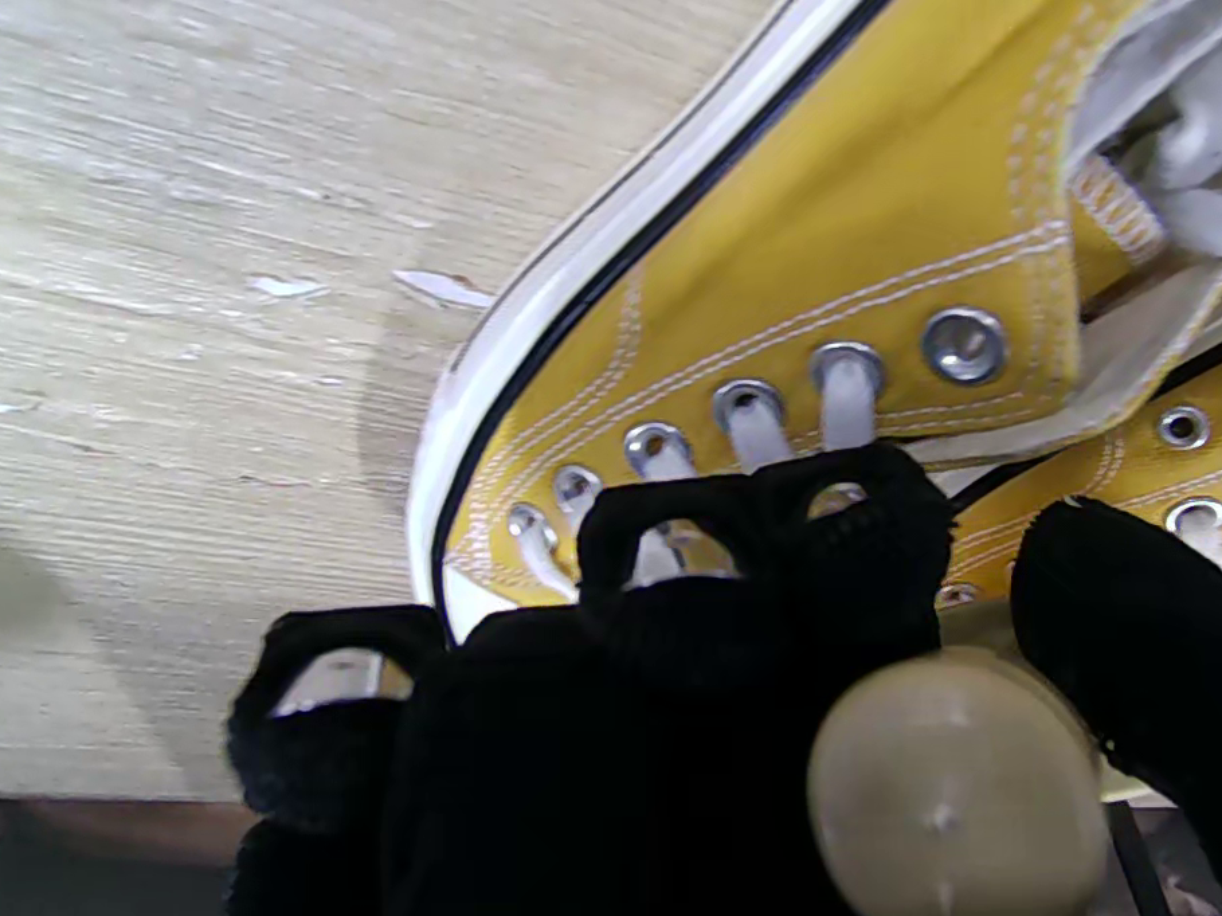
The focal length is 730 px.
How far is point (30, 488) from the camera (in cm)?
18.8
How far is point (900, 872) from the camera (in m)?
0.073
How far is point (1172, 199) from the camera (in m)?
0.097
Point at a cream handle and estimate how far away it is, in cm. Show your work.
Position in the image: (954, 801)
Opposite edges: (820, 856), (1101, 767)
Apparent size = √((1101 − 820)² + (856 − 767)²) = 295 px
True size ≈ 3.1 cm
Depth = focal length × true size ÷ apparent size = 730 × 3.1 ÷ 295 = 7.7 cm
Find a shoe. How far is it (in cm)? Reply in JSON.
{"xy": [807, 308], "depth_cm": 10.2}
